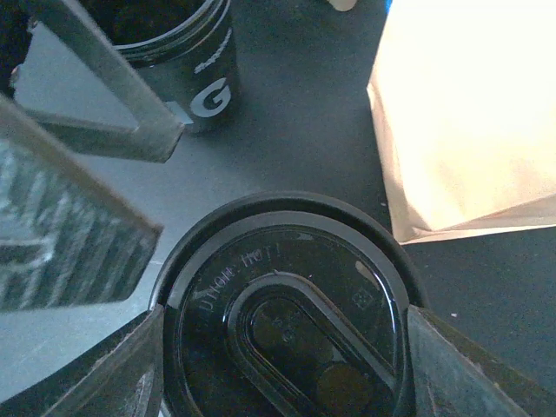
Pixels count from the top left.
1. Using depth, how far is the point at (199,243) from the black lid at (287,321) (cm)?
3.5cm
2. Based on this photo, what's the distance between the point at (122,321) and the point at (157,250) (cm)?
5.0cm
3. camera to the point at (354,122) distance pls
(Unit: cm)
24.3cm
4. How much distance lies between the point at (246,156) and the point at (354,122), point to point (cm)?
8.1cm
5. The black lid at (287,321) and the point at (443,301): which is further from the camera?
the point at (443,301)
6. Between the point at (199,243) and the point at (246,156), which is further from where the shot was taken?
the point at (246,156)
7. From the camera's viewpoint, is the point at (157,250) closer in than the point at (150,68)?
no
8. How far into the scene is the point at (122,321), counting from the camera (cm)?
22.1cm
